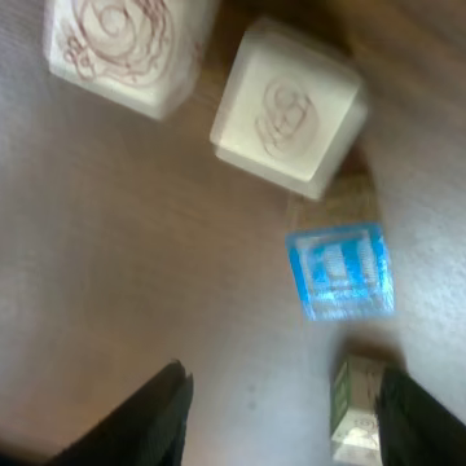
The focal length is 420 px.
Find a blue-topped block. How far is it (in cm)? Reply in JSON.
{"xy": [341, 264], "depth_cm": 12.5}
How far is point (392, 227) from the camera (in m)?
0.152
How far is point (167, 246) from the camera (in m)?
0.169
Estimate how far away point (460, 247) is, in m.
0.154
